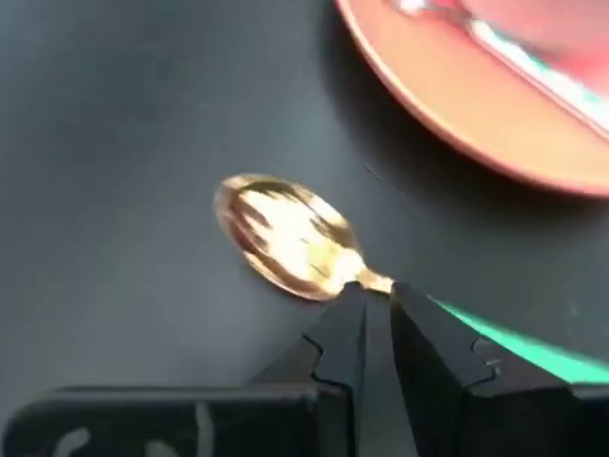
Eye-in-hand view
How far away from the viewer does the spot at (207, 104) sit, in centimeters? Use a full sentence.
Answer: The distance between the lens and the spot at (207, 104) is 19.7 centimeters.
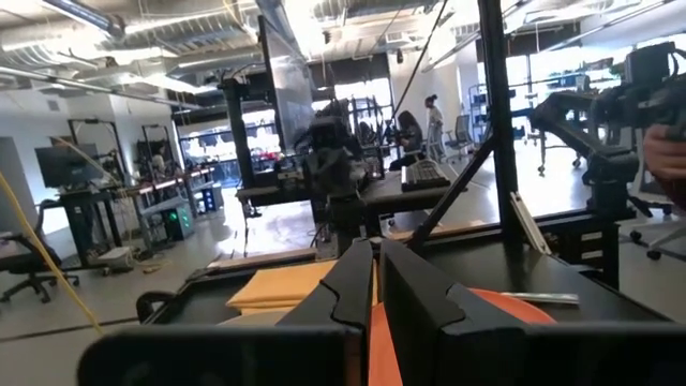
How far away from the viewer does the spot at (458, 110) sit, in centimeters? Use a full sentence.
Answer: The distance between the lens and the spot at (458, 110) is 469.1 centimeters.
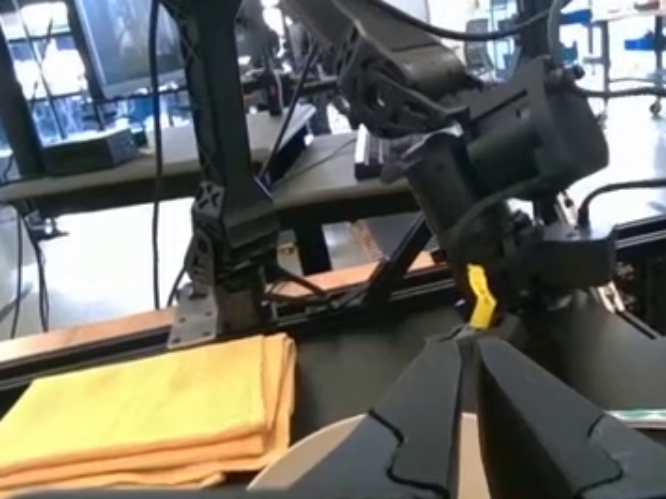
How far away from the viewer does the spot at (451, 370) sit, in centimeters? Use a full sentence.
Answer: The distance between the lens and the spot at (451, 370) is 8.7 centimeters.
